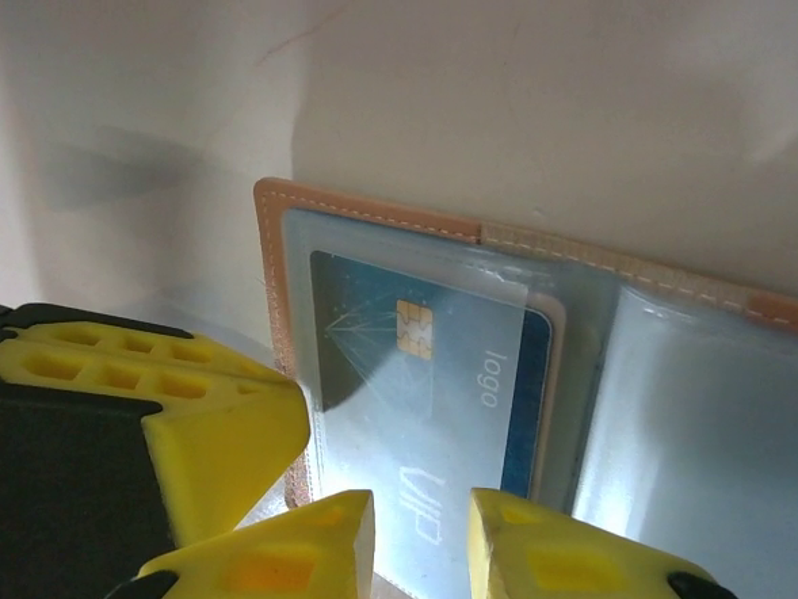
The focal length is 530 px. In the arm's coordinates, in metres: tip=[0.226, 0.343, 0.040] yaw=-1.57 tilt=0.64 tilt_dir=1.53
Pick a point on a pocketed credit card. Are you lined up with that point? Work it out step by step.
Pocketed credit card: at (434, 369)
Going straight down, the gripper lands at: (471, 466)
Offset right in the picture ≈ -0.009 m
Offset up in the picture ≈ 0.019 m
Picture right, in the arm's axes = (cos(yaw), sin(yaw)) = (cos(-1.57), sin(-1.57)) = (0.001, -1.000)
Picture up, in the arm's axes = (-sin(yaw), cos(yaw)) = (1.000, 0.001)
Move = offset right · picture right + offset up · picture up = -0.009 · (0.001, -1.000) + 0.019 · (1.000, 0.001) = (0.019, 0.009) m
Target = tip + move = (0.226, 0.343) + (0.019, 0.009) = (0.245, 0.352) m
Distance to move = √(0.019² + 0.009²) = 0.021 m
Lined up (within 0.02 m)? 0.021 ≥ 0.02, so no
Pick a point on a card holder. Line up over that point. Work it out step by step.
Card holder: at (698, 441)
Going straight down, the gripper lands at: (471, 466)
Offset right in the picture ≈ 0.036 m
Offset up in the picture ≈ 0.021 m
Picture right, in the arm's axes = (cos(yaw), sin(yaw)) = (cos(-1.57), sin(-1.57)) = (0.001, -1.000)
Picture up, in the arm's axes = (-sin(yaw), cos(yaw)) = (1.000, 0.001)
Move = offset right · picture right + offset up · picture up = 0.036 · (0.001, -1.000) + 0.021 · (1.000, 0.001) = (0.021, -0.036) m
Target = tip + move = (0.226, 0.343) + (0.021, -0.036) = (0.247, 0.307) m
Distance to move = √(0.021² + (-0.036)²) = 0.042 m
Lined up to begin with (within 0.02 m)? 0.042 ≥ 0.02, so no
